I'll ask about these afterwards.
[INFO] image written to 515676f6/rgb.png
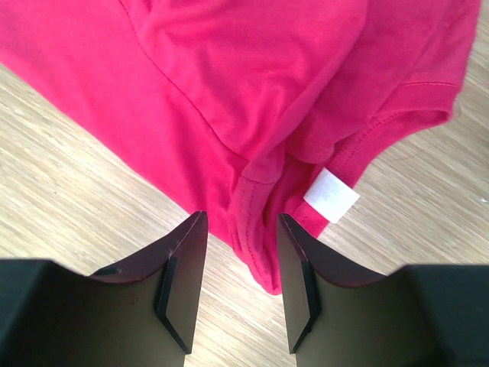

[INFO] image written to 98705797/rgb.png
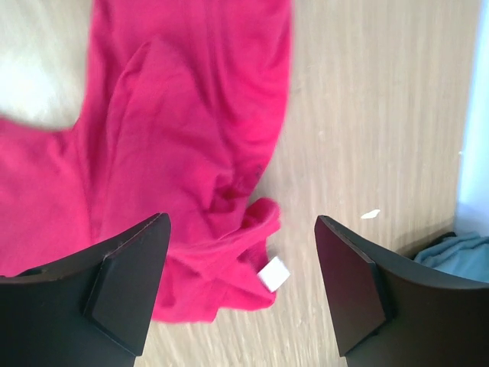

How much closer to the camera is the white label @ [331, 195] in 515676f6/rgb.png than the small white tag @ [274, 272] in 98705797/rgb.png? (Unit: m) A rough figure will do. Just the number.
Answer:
0.13
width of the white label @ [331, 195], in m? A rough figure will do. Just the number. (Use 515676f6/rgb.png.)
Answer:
0.03
